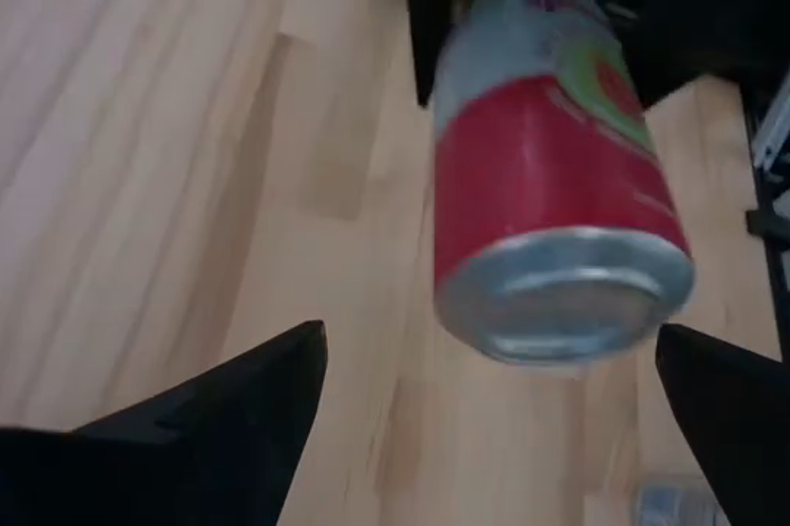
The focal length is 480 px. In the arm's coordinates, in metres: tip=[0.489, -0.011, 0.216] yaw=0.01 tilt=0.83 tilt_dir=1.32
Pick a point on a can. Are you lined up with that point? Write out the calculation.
Can: pixel (566, 275)
Going straight down, the gripper lands at: (385, 440)
Error right in the image ~ 0.009 m
Error up in the image ~ 0.012 m
Image right, in the arm's axes = (cos(yaw), sin(yaw)) = (cos(0.01), sin(0.01)) = (1.000, 0.010)
Image up, in the arm's axes = (-sin(yaw), cos(yaw)) = (-0.010, 1.000)
Move = error right * image right + error up * image up = 0.009 * (1.000, 0.010) + 0.012 * (-0.010, 1.000) = (0.009, 0.012) m
Goal = tip + move = (0.489, -0.011) + (0.009, 0.012) = (0.498, 0.001) m
Distance to move = sqrt(0.009**2 + 0.012**2) = 0.015 m
Lined up (within 0.02 m)? 0.015 < 0.02, so yes
